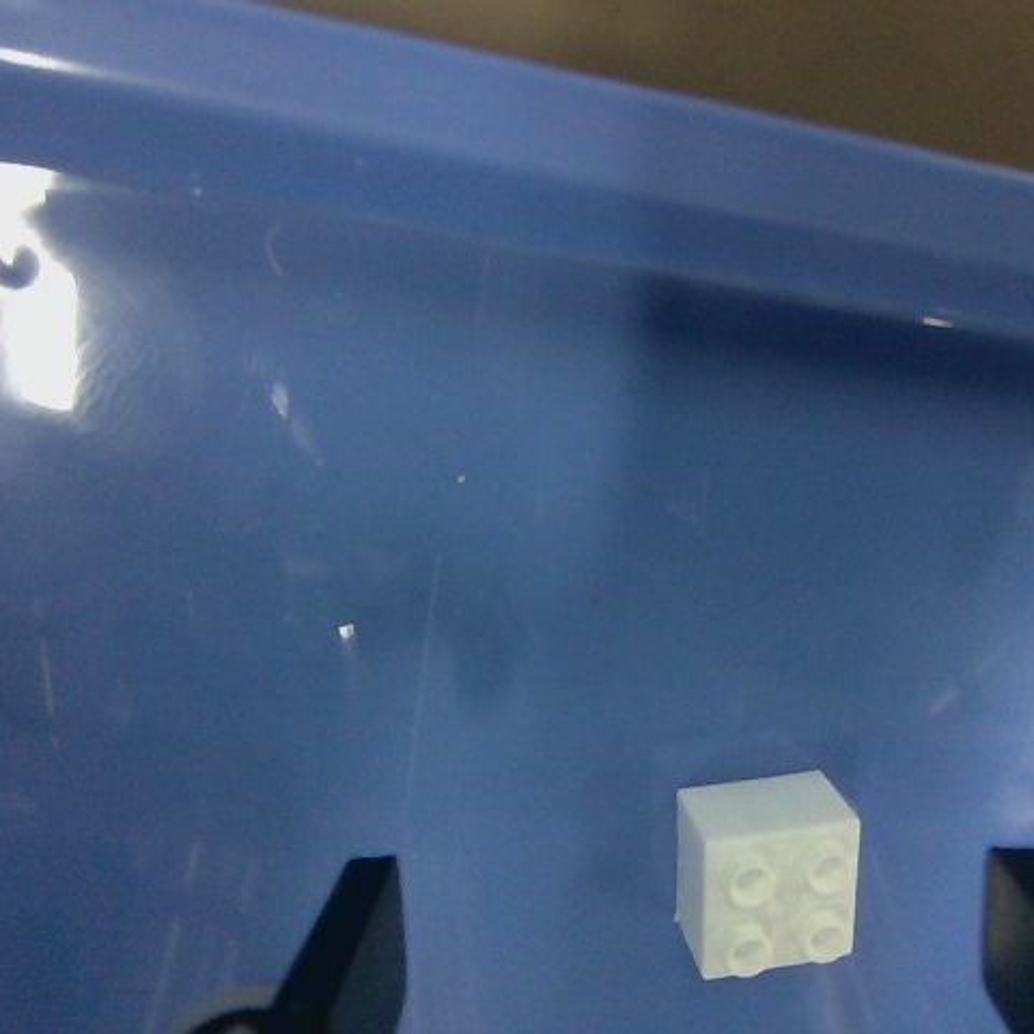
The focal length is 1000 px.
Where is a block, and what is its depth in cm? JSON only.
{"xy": [767, 845], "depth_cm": 19.1}
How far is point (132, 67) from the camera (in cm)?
12.7
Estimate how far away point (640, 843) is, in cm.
20.9
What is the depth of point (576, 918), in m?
0.211
